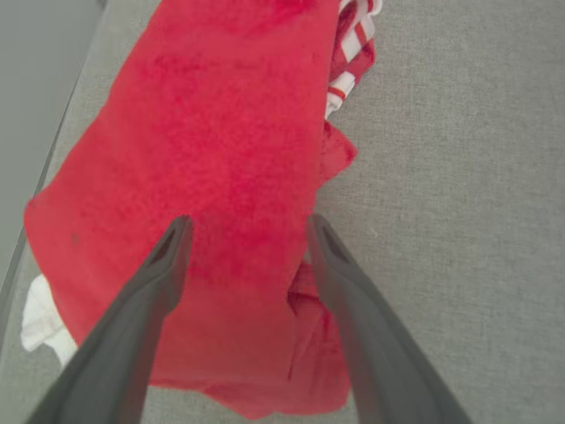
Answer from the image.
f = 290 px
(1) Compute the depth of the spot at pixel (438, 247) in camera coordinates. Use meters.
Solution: It's about 0.154 meters away.
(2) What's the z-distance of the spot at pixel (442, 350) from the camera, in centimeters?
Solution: Maybe 14.7 centimeters.
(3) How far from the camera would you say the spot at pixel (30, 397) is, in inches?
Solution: Its depth is about 6.2 inches.
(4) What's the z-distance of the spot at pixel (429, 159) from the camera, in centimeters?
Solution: It's roughly 16.2 centimeters from the lens.
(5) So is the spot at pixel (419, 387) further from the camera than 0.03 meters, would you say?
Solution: yes
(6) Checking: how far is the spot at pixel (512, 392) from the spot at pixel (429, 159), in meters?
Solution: The distance is about 0.123 meters.
